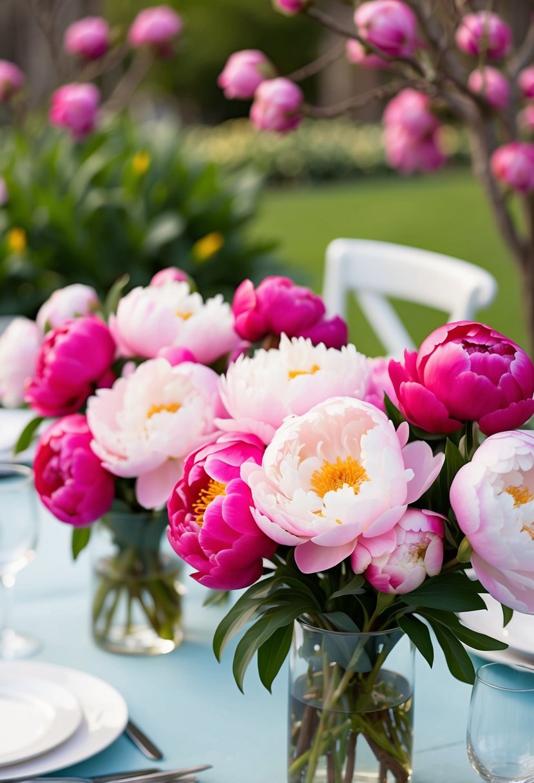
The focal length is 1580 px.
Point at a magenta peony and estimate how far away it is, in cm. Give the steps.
Location: (219, 514)
Edges: (218, 439), (221, 588)
Size in pixels = sqrt((221 - 218)**2 + (588 - 439)**2) = 149 px
True size ~ 12.1 cm
Depth = focal length * true size / size in pixels = 1580 * 12.1 / 149 = 128.3 cm
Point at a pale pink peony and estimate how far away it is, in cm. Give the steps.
Location: (338, 483)
Edges: (260, 527), (421, 441)
Size in pixels = sqrt((421 - 260)**2 + (527 - 441)**2) = 183 px
True size ~ 14.5 cm
Depth = focal length * true size / size in pixels = 1580 * 14.5 / 183 = 125.2 cm
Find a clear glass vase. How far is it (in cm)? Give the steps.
Location: (134, 584)
Edges: (127, 511), (142, 653)
Size in pixels = sqrt((142 - 127)**2 + (653 - 511)**2) = 143 px
True size ~ 15.4 cm
Depth = focal length * true size / size in pixels = 1580 * 15.4 / 143 = 170.2 cm
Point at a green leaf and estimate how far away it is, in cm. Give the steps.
Location: (264, 634)
Edges: (232, 670), (301, 599)
Size in pixels = sqrt((301 - 232)**2 + (670 - 599)**2) = 99 px
True size ~ 8.0 cm
Depth = focal length * true size / size in pixels = 1580 * 8.0 / 99 = 127.7 cm
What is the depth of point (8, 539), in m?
1.680
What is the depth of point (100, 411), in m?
1.520
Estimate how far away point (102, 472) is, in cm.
152.8
